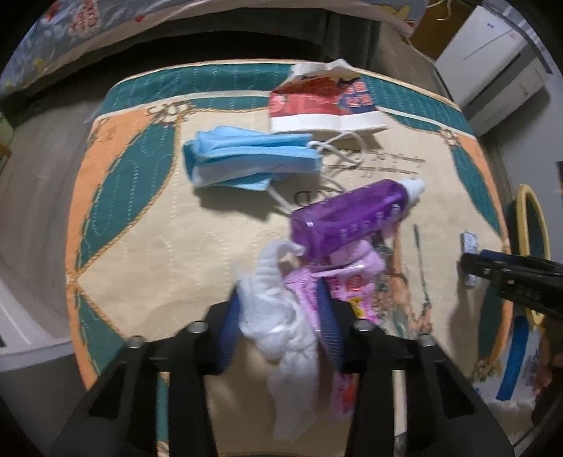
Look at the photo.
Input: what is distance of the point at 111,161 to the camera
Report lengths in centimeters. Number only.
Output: 13.6
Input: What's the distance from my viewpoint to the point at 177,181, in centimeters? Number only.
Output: 14.1
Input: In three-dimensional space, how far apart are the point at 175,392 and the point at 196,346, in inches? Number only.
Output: 0.9
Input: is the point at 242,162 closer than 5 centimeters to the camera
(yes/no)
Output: No
